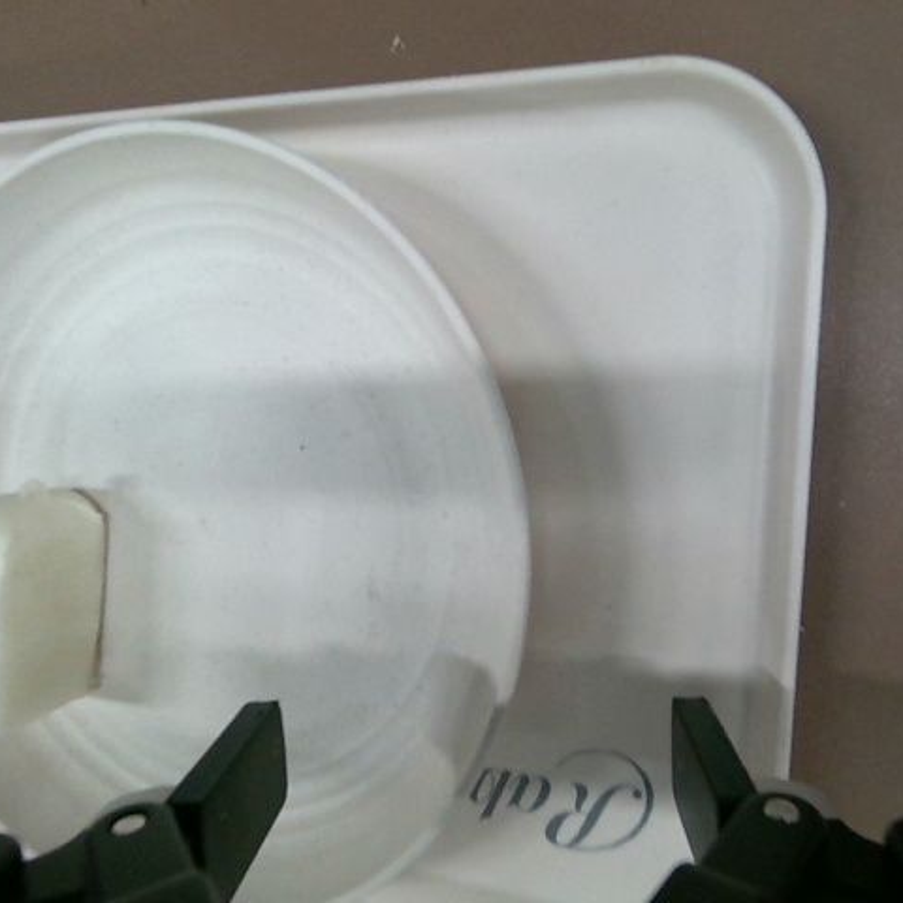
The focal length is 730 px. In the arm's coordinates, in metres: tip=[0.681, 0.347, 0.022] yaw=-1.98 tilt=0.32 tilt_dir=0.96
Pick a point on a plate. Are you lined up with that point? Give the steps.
Plate: pixel (175, 324)
Spot straight below the gripper: (507, 686)
Error right in the image ≈ -0.097 m
Error up in the image ≈ 0.095 m
Image right, in the arm's axes = (cos(yaw), sin(yaw)) = (cos(-1.98), sin(-1.98)) = (-0.398, -0.917)
Image up, in the arm's axes = (-sin(yaw), cos(yaw)) = (0.917, -0.398)
Move = error right × image right + error up × image up = -0.097 × (-0.398, -0.917) + 0.095 × (0.917, -0.398) = (0.126, 0.051) m
Target = tip + move = (0.681, 0.347) + (0.126, 0.051) = (0.807, 0.398) m
Length of the move = √(0.126² + 0.051²) = 0.136 m
Lined up (within 0.02 m)? 0.136 ≥ 0.02, so no
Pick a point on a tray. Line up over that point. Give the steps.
Tray: pixel (619, 217)
Spot straight below the gripper: (507, 686)
Error right in the image ≈ 0.029 m
Error up in the image ≈ 0.113 m
Image right, in the arm's axes = (cos(yaw), sin(yaw)) = (cos(-1.98), sin(-1.98)) = (-0.398, -0.917)
Image up, in the arm's axes = (-sin(yaw), cos(yaw)) = (0.917, -0.398)
Move = error right × image right + error up × image up = 0.029 × (-0.398, -0.917) + 0.113 × (0.917, -0.398) = (0.092, -0.072) m
Target = tip + move = (0.681, 0.347) + (0.092, -0.072) = (0.773, 0.275) m
Length of the move = √(0.092² + (-0.072)²) = 0.117 m
Already lined up (within 0.02 m)? 0.117 ≥ 0.02, so no
